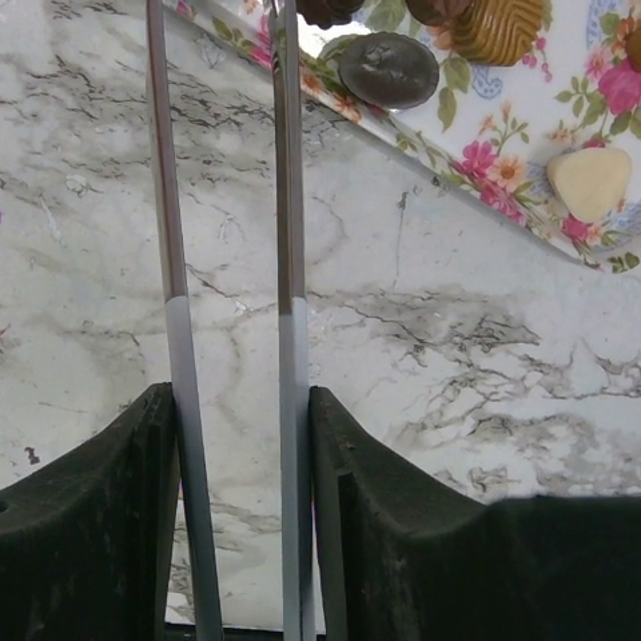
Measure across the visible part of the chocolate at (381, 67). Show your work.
Actual size ≈ 3.6 cm
Opposite edges: (341, 55), (437, 84)
Size in pixels = √((437 - 341)² + (84 - 55)²) = 100 px
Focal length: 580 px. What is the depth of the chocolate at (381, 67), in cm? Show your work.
Distance = focal length × actual size / size in pixels = 580 × 3.6 / 100 = 20.9 cm
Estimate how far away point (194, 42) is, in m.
0.20
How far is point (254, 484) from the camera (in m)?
0.29
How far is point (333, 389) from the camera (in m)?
0.28
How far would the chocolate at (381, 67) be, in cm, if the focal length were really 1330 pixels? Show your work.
Distance = focal length × actual size / size in pixels = 1330 × 3.6 / 100 = 47.9 cm
